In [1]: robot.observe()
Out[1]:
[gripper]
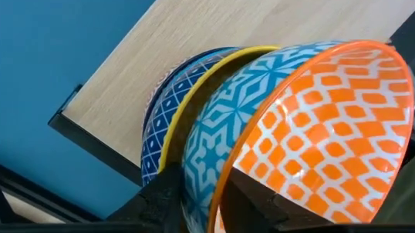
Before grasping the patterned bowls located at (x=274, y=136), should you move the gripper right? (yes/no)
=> Yes
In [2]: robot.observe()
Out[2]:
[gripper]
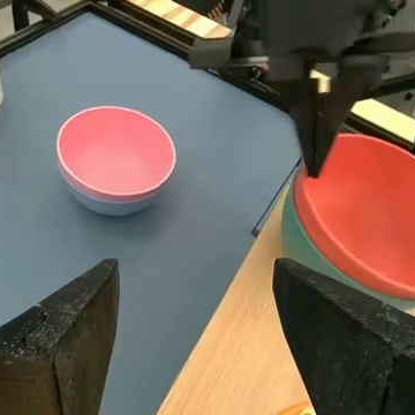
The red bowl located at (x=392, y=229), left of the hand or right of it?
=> right
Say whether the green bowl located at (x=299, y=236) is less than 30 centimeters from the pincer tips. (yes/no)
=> Yes
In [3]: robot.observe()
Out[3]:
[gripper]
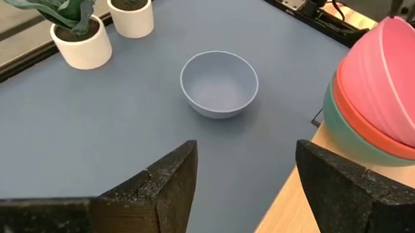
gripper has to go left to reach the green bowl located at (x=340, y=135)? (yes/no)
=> No
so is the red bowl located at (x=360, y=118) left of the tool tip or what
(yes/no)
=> No
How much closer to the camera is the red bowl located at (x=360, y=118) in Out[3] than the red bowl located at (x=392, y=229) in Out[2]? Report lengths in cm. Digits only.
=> 7.4
